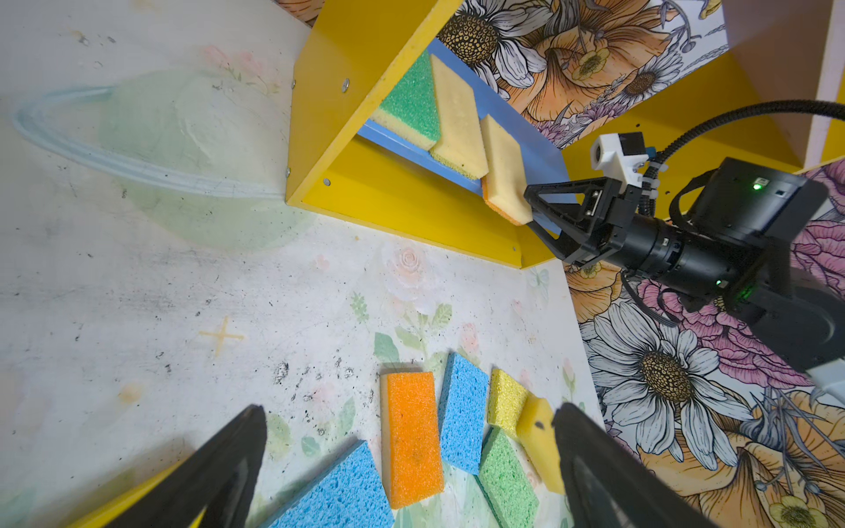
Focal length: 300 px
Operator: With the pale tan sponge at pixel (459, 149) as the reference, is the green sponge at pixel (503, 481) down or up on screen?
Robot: Down
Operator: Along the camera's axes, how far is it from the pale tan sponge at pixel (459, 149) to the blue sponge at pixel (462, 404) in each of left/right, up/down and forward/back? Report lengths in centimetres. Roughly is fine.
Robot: 2 centimetres to the right / 28 centimetres down / 10 centimetres forward
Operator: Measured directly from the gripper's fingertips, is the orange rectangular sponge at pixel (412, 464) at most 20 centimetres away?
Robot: No
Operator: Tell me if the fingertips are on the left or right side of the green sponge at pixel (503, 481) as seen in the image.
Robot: Left
